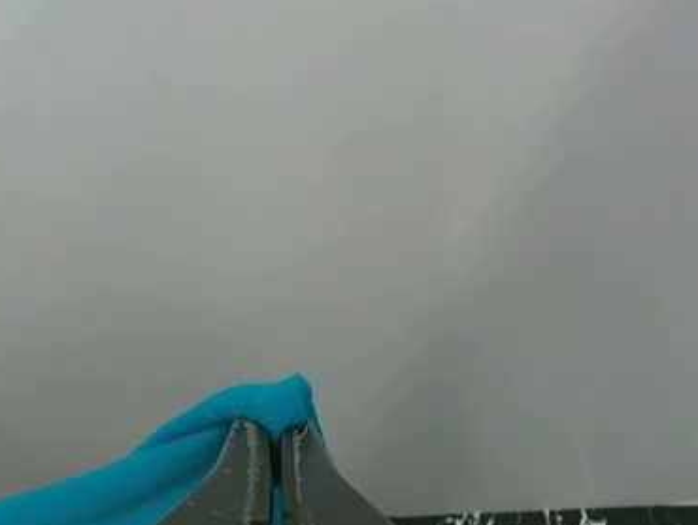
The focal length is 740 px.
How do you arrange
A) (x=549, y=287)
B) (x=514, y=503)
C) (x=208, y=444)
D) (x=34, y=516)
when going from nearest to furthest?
(x=208, y=444)
(x=34, y=516)
(x=549, y=287)
(x=514, y=503)

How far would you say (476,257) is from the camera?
1.728ft

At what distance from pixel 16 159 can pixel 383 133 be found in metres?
0.237

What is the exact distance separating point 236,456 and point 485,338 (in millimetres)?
475

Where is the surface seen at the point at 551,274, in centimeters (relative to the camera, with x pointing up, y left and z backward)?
(-1.0, -14.2, -53.6)

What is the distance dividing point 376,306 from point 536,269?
116 mm

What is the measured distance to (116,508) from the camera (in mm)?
183

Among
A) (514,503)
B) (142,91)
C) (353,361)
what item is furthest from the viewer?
(514,503)

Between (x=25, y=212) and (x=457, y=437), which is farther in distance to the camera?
(x=457, y=437)

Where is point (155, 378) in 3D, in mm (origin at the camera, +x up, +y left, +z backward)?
(-96, 160, -596)

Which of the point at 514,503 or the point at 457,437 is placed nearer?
the point at 457,437

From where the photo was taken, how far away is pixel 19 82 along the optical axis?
43.8 cm

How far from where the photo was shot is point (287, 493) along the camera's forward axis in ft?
0.327

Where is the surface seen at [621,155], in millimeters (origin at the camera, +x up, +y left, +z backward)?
(65, -167, -479)

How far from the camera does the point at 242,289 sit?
54.0cm

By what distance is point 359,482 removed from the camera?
27.02 inches

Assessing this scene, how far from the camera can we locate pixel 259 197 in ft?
1.614

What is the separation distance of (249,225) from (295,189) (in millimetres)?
42

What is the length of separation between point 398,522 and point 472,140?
40.7cm

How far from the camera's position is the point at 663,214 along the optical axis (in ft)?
1.660

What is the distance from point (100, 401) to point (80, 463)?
9.7cm

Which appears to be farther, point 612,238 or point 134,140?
point 612,238

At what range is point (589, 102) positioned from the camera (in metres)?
0.458
